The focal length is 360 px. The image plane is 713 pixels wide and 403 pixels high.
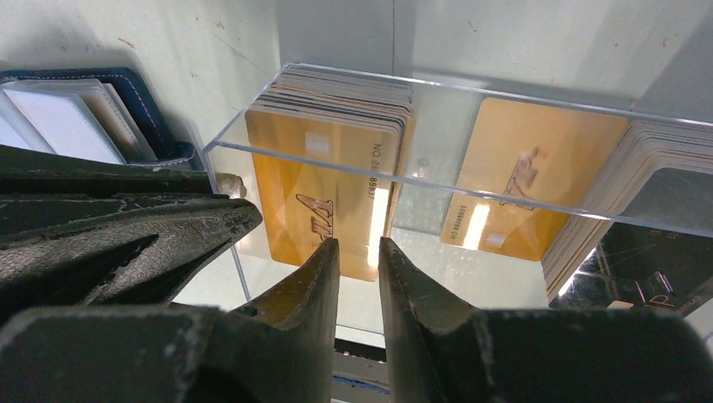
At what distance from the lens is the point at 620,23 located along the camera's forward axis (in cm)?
11.6

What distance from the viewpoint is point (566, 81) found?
0.432ft

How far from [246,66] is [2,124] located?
152 millimetres

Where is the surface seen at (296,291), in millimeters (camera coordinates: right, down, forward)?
(-16, 22, 89)

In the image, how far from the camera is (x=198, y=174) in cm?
12.3

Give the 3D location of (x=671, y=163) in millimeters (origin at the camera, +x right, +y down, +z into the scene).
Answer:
(100, -13, 115)

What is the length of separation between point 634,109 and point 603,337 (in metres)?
0.138

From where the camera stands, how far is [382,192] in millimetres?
135

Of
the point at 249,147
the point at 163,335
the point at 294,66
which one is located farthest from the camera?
the point at 294,66

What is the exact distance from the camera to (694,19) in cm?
11.2

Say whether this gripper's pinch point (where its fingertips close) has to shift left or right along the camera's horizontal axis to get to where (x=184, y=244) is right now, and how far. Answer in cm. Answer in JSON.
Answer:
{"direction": "left", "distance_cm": 5.6}

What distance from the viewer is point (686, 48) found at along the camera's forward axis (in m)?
0.118

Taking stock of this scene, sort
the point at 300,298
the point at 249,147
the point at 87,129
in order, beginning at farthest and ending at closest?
1. the point at 87,129
2. the point at 249,147
3. the point at 300,298

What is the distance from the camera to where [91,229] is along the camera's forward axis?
0.090m

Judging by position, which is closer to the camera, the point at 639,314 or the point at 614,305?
the point at 639,314

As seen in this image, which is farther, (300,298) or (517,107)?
(517,107)

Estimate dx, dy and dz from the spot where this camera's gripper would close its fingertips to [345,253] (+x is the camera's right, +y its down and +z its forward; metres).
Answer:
(-0.006, 0.006, 0.015)

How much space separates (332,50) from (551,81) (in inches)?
3.30

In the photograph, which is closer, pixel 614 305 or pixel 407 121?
pixel 407 121

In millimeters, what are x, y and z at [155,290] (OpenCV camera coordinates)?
(-67, 29, 118)

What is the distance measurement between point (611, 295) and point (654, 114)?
3.04 inches

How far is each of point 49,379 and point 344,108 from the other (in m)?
0.109

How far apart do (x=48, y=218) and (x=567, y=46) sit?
162mm

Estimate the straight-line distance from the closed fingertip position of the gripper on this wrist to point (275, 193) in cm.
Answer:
4.0

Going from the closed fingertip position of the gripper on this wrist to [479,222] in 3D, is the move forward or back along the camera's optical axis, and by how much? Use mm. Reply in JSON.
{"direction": "forward", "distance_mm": 32}

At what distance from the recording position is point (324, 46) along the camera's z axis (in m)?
0.142

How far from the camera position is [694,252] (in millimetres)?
133
